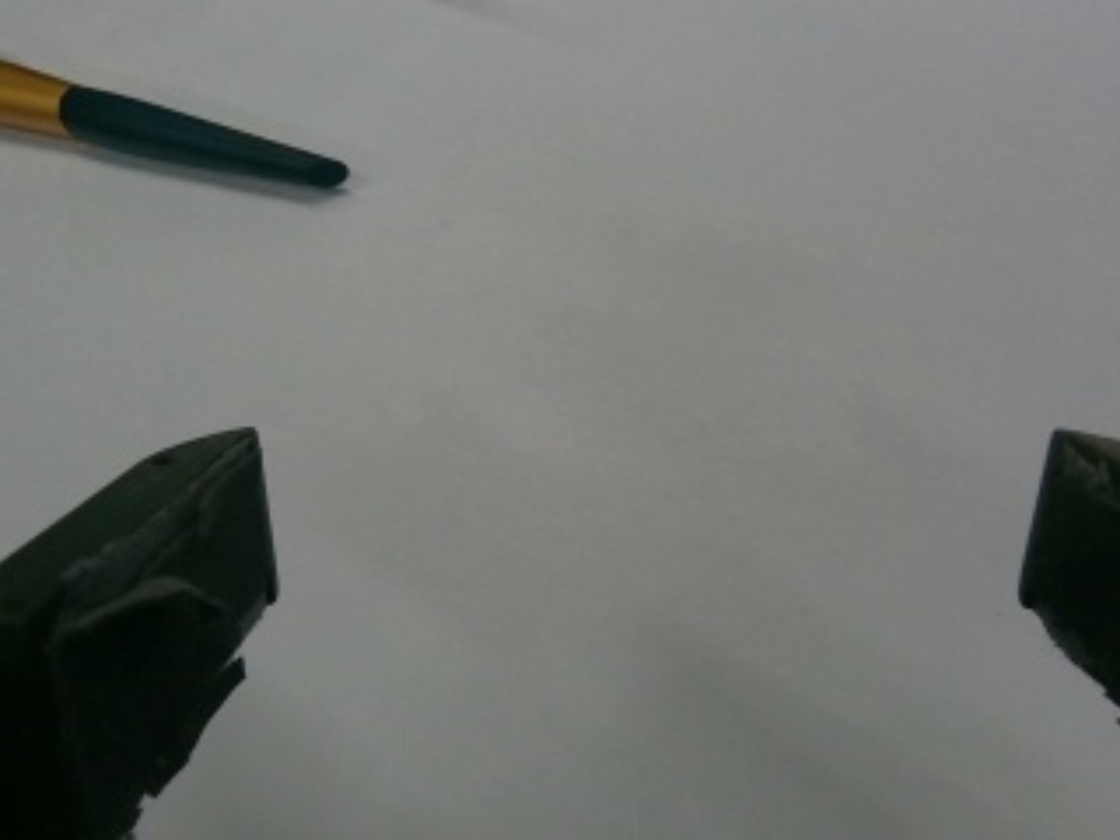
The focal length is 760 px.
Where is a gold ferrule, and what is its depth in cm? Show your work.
Pixel: (5, 96)
Endpoints: (3, 125), (19, 68)
Span in the image = sqrt((19 - 3)^2 + (125 - 68)^2) = 59 px
Real span ≈ 1.9 cm
Depth = focal length * real span / span in the image = 760 * 1.9 / 59 = 24.5 cm
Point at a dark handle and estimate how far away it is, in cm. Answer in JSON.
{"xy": [124, 124], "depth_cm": 23.3}
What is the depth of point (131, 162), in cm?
24.3
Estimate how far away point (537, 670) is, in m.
0.157
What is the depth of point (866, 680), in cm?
15.2
